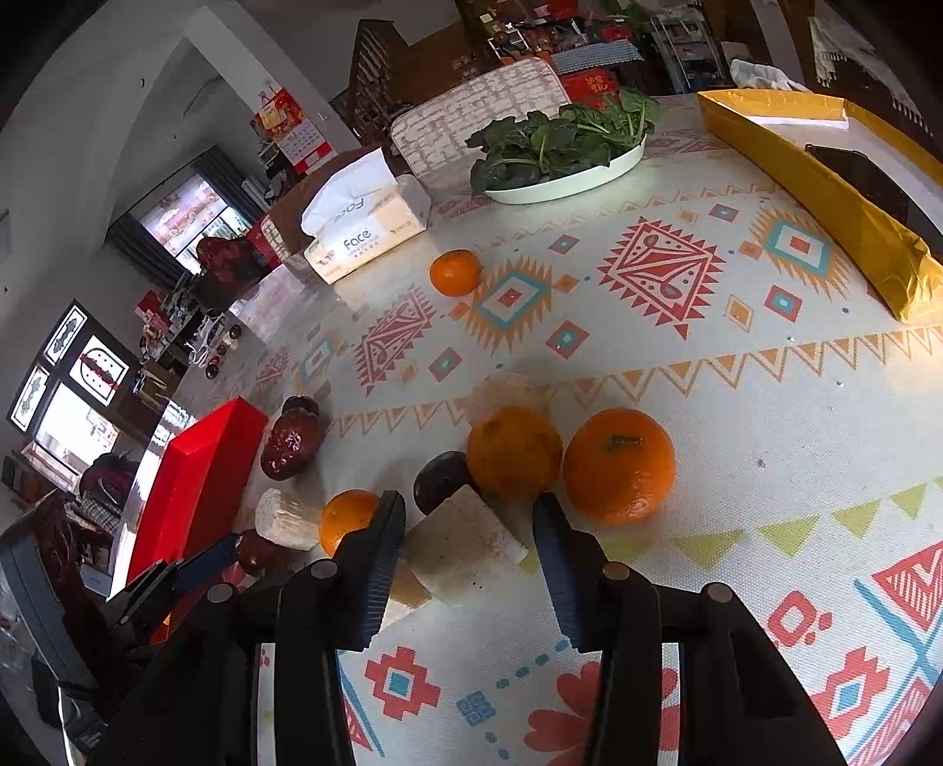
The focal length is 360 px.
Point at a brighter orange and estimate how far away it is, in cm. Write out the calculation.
Position in the image: (453, 272)
Edge pixels: (432, 285), (479, 262)
Span in pixels = √((479 - 432)² + (285 - 262)²) = 52 px
Actual span ≈ 3.4 cm
Distance = focal length × actual span / span in pixels = 360 × 3.4 / 52 = 23.5 cm
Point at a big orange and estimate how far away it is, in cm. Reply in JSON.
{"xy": [620, 469], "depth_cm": 9.4}
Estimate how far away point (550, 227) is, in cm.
24.0
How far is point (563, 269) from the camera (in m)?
0.204
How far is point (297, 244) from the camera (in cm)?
89.4
